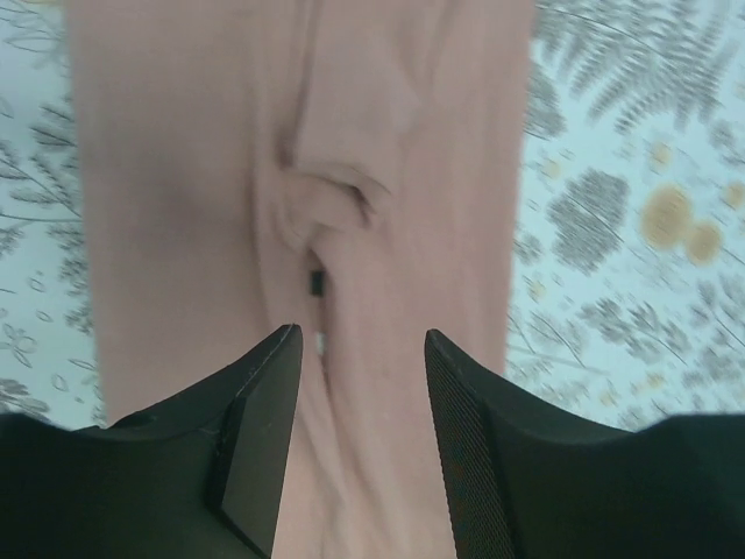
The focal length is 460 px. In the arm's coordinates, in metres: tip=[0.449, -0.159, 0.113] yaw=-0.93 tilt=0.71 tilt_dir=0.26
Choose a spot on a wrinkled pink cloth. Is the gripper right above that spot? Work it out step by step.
Wrinkled pink cloth: at (272, 140)
Where the gripper would land: (305, 279)
Gap right in the picture ≈ -0.015 m
Gap up in the picture ≈ 0.069 m
Picture right, in the arm's axes = (cos(yaw), sin(yaw)) = (cos(-0.93), sin(-0.93)) = (0.598, -0.802)
Picture up, in the arm's axes = (-sin(yaw), cos(yaw)) = (0.802, 0.598)
Move = gap right × picture right + gap up × picture up = -0.015 × (0.598, -0.802) + 0.069 × (0.802, 0.598) = (0.046, 0.053) m
New position = tip + move = (0.449, -0.159) + (0.046, 0.053) = (0.495, -0.106) m
Distance to move = √(0.046² + 0.053²) = 0.070 m
Lined up (within 0.02 m)? 0.070 ≥ 0.02, so no
